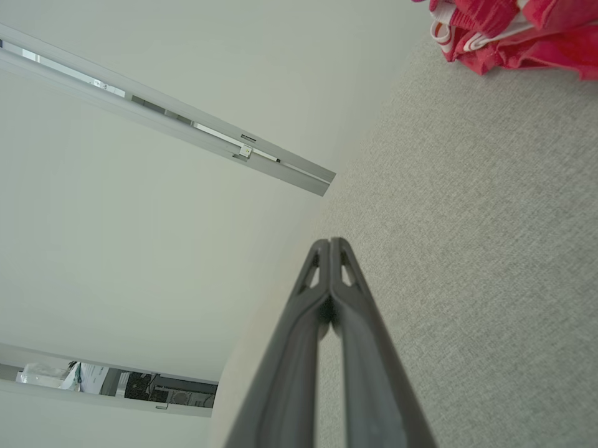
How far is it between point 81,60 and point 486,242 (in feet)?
2.63

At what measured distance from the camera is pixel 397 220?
0.25 m

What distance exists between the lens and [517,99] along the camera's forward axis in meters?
0.18

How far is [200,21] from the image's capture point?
1.981 feet

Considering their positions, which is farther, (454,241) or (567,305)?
(454,241)

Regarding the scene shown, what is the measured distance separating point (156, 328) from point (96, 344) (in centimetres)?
24.2

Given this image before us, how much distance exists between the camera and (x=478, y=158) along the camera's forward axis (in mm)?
195

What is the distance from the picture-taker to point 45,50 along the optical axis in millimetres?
624

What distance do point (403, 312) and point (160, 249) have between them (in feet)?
2.77

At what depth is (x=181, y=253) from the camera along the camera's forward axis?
36.34 inches

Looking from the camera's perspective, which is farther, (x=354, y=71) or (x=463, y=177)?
(x=354, y=71)

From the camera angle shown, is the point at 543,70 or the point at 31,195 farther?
the point at 31,195

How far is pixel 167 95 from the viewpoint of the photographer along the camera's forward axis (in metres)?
0.68

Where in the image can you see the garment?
(544, 38)

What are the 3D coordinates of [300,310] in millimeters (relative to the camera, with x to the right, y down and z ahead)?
(1, 21, 74)

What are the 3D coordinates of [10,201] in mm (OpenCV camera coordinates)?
(-742, -57, 809)

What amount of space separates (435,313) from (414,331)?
2.0 centimetres

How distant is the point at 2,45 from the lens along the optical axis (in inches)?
24.40
